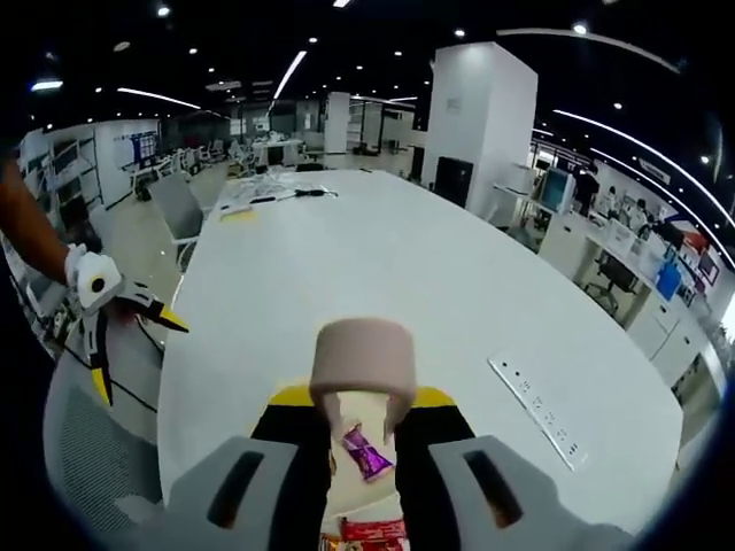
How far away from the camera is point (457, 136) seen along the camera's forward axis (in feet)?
8.091

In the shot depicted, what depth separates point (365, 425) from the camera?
28.9 centimetres

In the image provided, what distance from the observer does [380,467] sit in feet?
0.751

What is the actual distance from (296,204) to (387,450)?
96.2 cm

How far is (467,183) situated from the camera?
2480mm

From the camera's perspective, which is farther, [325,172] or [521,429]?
[325,172]

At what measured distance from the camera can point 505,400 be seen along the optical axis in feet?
1.068

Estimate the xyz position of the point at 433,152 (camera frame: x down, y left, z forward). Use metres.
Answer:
(-1.728, -0.945, 2.912)

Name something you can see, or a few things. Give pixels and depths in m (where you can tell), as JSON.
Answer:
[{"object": "socket strip", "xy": [540, 408], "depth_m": 0.301}, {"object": "purple candy", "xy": [368, 451], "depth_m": 0.244}, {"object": "red wrapper", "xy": [369, 534]}]

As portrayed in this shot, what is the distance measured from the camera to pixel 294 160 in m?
5.086

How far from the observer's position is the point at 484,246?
80.8 cm

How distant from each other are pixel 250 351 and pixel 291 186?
1061 mm

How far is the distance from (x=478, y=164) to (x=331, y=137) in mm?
4863

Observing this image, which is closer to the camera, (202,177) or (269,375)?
(269,375)

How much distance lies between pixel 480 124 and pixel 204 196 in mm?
4597

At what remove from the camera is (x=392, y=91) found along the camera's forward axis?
5279 mm

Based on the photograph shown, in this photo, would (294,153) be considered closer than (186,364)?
No

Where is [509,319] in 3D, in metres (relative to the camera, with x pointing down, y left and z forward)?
(0.097, -0.339, 0.492)
